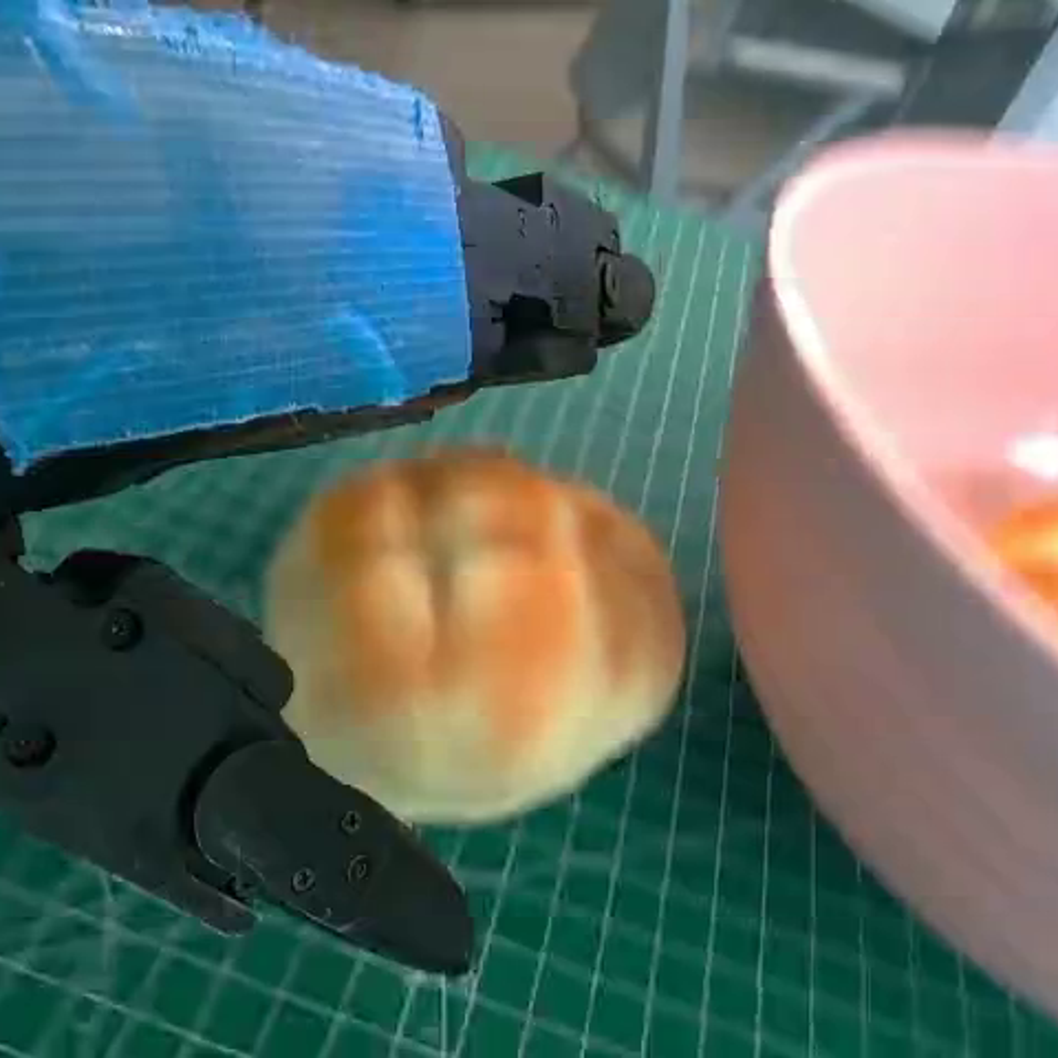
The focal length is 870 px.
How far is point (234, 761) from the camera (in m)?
0.085
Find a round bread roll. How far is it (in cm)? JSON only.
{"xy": [472, 629], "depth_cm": 13.5}
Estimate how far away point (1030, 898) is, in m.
0.099
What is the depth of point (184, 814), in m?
0.083
